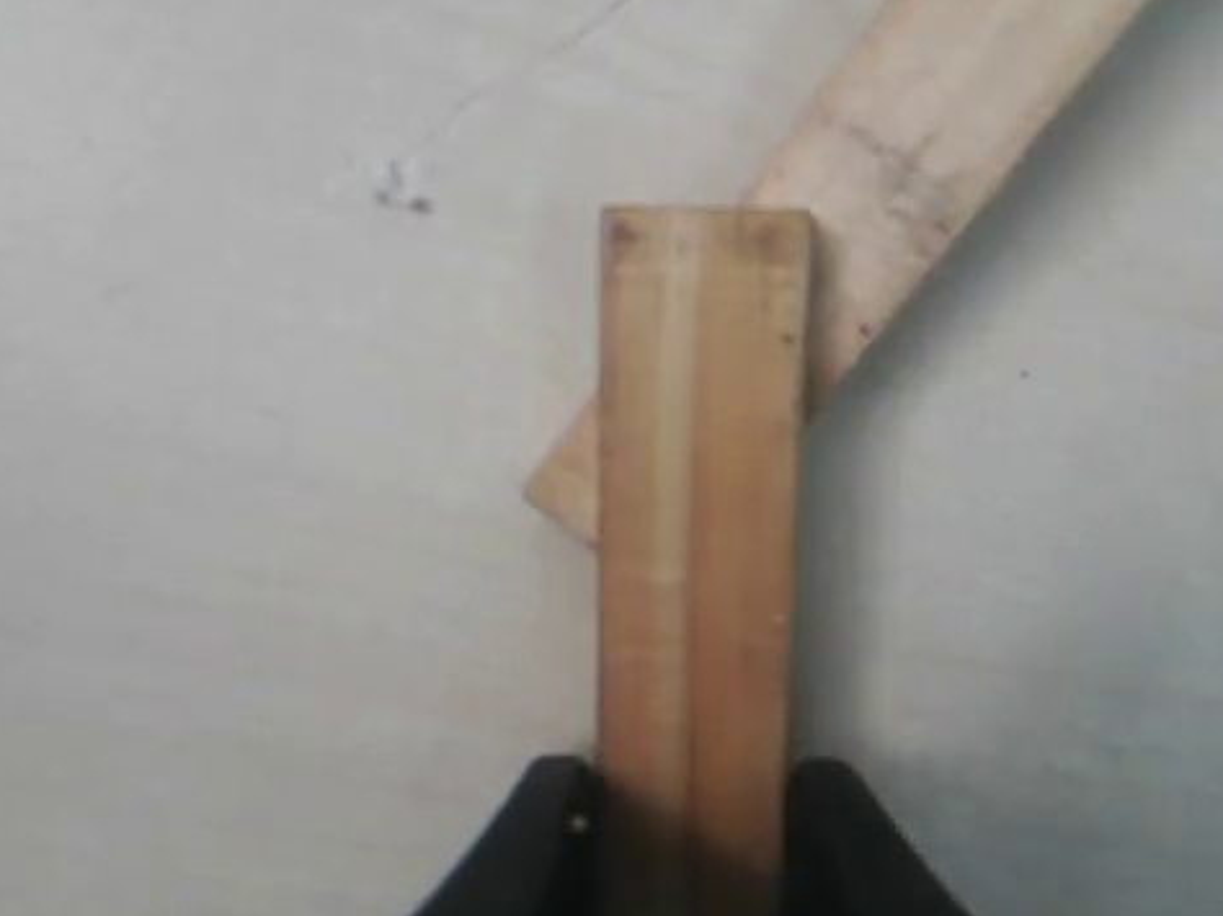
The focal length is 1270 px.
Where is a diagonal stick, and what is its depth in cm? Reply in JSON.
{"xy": [974, 83], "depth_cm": 10.9}
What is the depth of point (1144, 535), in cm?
13.2
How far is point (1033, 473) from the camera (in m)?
0.130
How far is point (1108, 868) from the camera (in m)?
0.136
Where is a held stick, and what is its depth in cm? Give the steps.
Pixel: (703, 545)
Edges: (600, 695), (788, 703)
Apparent span = √((788 − 600)² + (703 − 695)²) = 188 px
True span ≈ 1.6 cm
Depth = focal length × true span ÷ apparent span = 1270 × 1.6 ÷ 188 = 10.8 cm
